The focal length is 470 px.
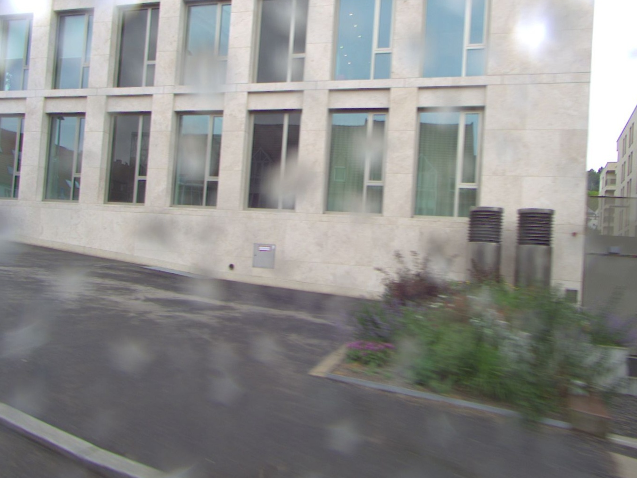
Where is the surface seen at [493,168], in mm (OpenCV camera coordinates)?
(4958, -1922, 13134)

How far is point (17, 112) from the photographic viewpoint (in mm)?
17996

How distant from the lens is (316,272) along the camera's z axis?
14.3 m

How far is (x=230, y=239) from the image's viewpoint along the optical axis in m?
15.2

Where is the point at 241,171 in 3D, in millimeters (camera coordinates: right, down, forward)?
(-2496, -2090, 15222)

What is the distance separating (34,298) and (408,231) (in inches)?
374

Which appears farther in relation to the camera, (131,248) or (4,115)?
(4,115)

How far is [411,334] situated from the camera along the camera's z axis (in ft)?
19.1

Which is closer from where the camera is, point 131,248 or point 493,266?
point 493,266

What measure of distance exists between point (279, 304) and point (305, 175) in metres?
5.25

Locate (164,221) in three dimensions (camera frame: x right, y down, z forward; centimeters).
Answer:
(-523, -56, 1589)

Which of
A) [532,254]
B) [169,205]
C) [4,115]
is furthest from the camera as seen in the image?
[4,115]

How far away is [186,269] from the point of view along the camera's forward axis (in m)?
15.6

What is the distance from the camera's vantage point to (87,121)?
17.0 m

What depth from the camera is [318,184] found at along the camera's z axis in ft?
47.5

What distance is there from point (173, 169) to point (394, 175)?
7.70 metres

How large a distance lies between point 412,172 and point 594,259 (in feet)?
17.6

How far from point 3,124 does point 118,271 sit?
9.94 meters

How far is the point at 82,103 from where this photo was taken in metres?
17.2

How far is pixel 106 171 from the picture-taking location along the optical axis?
16974 millimetres

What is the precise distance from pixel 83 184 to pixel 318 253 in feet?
29.9

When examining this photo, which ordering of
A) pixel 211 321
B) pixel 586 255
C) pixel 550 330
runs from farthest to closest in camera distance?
1. pixel 211 321
2. pixel 586 255
3. pixel 550 330

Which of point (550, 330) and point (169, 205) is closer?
point (550, 330)
